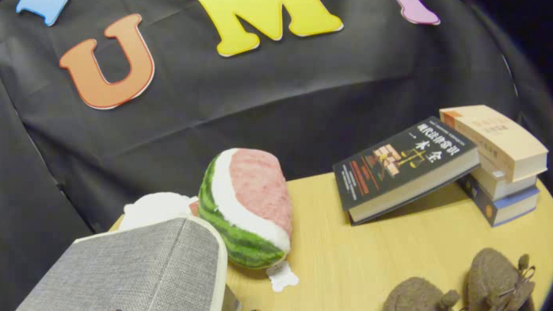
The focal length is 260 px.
**Question:** Which one's further back, the spot at pixel (200, 193) or the spot at pixel (127, 82)?
**Answer:** I think the spot at pixel (127, 82).

**Question:** Which one's further back, the spot at pixel (286, 274) or the spot at pixel (131, 32)?
**Answer:** I think the spot at pixel (131, 32).

**Question:** Which one's further back, the spot at pixel (30, 239) or the spot at pixel (31, 125)?
**Answer:** I think the spot at pixel (31, 125).

**Question:** the depth at the spot at pixel (238, 75)? A rough figure will do.
**Answer:** Estimated at 65 cm.

**Question:** Measure how far the spot at pixel (238, 75) and the spot at pixel (131, 32) are from each other. A rough figure will do.
**Answer:** That's roughly 36 cm.

